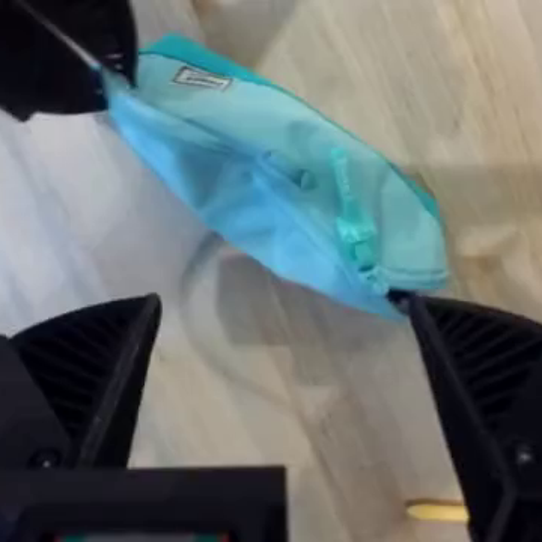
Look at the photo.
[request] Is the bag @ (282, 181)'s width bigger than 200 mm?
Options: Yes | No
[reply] No
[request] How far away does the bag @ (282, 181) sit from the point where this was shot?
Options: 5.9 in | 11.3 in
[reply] 11.3 in
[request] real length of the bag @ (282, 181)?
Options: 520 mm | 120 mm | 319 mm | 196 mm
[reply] 196 mm
